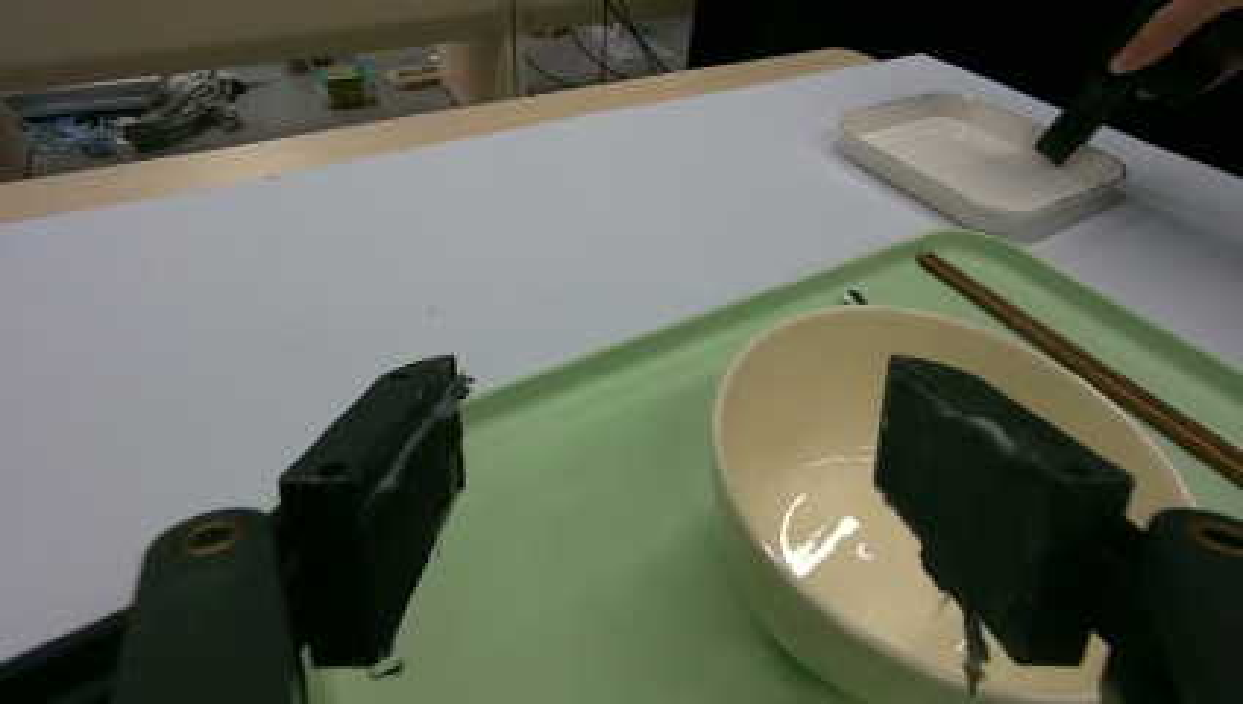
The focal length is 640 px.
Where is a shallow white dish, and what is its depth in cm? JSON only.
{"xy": [939, 142], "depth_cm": 47.5}
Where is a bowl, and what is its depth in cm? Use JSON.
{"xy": [834, 550], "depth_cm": 21.2}
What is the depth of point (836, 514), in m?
0.22
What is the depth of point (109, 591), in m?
0.19
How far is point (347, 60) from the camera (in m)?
2.06
